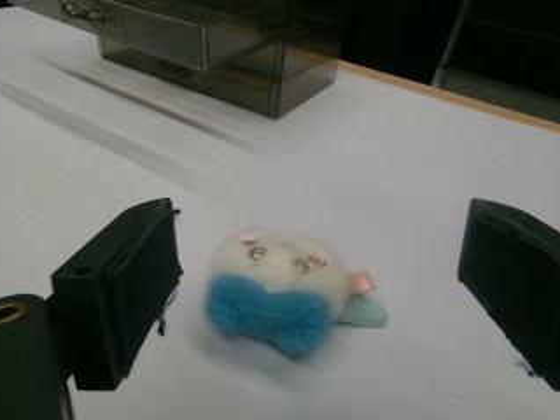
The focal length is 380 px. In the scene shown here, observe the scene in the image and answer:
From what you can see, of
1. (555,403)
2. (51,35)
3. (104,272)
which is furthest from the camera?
(51,35)

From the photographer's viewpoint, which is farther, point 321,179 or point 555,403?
point 321,179

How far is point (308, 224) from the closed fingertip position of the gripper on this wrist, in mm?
130

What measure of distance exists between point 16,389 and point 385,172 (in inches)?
11.10

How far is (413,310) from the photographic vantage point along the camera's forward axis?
197 mm

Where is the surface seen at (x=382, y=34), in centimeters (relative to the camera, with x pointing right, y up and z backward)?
(43.4, 74.5, -159.3)

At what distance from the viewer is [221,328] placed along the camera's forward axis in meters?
0.163

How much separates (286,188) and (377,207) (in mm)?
65

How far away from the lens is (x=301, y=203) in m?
0.258

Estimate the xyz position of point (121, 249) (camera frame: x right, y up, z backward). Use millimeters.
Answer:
(-30, -8, -73)

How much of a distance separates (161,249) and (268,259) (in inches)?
3.52

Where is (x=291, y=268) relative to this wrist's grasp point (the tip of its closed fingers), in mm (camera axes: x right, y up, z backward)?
(-6, -20, -59)

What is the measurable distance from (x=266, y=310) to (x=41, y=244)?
0.134m

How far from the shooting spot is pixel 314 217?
24.8 cm

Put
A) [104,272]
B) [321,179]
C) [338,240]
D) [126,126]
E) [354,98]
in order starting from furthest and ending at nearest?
1. [354,98]
2. [126,126]
3. [321,179]
4. [338,240]
5. [104,272]

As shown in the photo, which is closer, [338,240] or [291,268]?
[291,268]

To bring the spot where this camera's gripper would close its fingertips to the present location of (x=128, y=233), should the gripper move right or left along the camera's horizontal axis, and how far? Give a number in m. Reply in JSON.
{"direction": "left", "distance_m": 0.042}

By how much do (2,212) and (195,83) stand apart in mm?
212

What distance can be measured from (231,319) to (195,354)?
0.079 feet

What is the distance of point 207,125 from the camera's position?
329 millimetres

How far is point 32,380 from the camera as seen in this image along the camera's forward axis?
1.93 inches

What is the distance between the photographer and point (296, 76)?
34.9 centimetres

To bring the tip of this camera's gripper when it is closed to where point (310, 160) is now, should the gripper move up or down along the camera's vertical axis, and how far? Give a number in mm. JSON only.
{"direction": "up", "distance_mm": 46}

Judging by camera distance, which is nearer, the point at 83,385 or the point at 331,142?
the point at 83,385

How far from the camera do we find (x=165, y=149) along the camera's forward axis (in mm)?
294

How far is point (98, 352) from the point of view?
6.8cm

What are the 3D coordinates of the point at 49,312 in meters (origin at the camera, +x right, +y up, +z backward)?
(-0.039, -0.017, -0.065)
